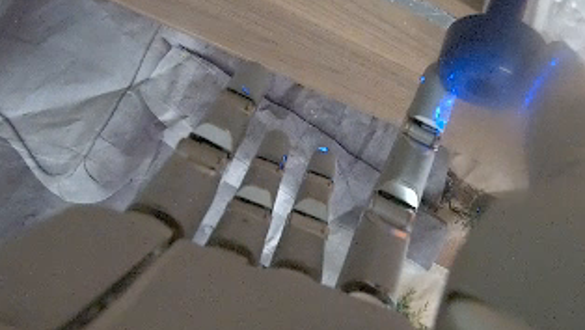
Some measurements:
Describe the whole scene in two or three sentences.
A grey, jointed robotic hand reaches across the view with its fingers extended over a crumpled grey sheet. The sheet lies against a light brown, wood-grained surface. At the upper right is a dark, rounded object with bright blue light on and around it.

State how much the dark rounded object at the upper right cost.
Can't tell from the photo.

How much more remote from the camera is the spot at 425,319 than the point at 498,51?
399 mm

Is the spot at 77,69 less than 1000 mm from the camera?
Yes

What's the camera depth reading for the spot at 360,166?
563 mm

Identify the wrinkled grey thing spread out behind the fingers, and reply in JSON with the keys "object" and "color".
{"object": "crumpled sheet, possibly cloth or paper", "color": "grey"}

